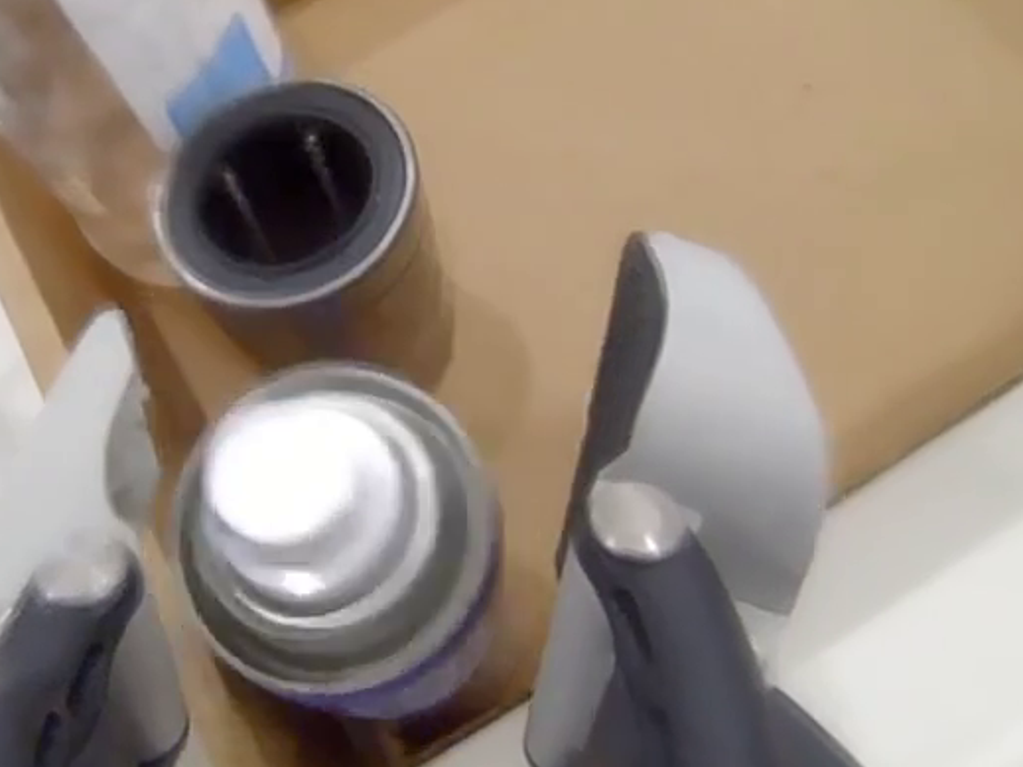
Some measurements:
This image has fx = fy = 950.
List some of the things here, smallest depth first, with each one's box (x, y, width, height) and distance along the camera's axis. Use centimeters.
1. silver spray can: [173, 363, 328, 363]; 10.8 cm
2. black cylindrical container: [160, 79, 293, 305]; 19.1 cm

